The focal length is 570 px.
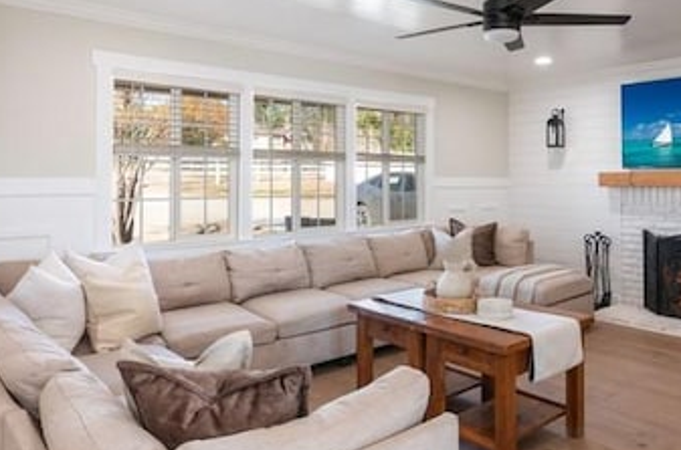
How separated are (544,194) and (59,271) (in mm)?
4791

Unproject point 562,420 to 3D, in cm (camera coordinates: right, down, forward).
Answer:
(126, 109, 314)

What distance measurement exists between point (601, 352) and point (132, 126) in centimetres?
386

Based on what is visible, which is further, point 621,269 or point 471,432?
point 621,269

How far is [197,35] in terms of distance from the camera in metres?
4.34

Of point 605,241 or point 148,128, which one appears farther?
point 605,241

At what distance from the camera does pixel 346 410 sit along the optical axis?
5.03 ft

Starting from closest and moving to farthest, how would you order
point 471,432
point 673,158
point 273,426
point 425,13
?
1. point 273,426
2. point 471,432
3. point 425,13
4. point 673,158

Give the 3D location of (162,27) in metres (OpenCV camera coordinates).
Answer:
(-1.23, -1.42, 4.18)

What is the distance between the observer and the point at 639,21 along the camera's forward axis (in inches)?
147

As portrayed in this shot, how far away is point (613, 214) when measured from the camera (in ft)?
18.1

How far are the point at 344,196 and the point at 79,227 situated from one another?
2169mm

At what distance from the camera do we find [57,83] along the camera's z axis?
3.88 meters

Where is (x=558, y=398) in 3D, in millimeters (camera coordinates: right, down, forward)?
(1355, 1064, 3434)

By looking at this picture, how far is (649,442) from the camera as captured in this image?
9.27 ft

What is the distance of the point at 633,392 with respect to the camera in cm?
347

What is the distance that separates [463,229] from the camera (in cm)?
565

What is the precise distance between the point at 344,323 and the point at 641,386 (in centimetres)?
204

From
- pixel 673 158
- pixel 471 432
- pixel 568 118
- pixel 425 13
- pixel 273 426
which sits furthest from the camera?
pixel 568 118

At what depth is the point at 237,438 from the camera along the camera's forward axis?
1.37 meters

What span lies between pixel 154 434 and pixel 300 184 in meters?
3.69

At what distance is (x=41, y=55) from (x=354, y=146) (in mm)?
2495

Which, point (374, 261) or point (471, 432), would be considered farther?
point (374, 261)
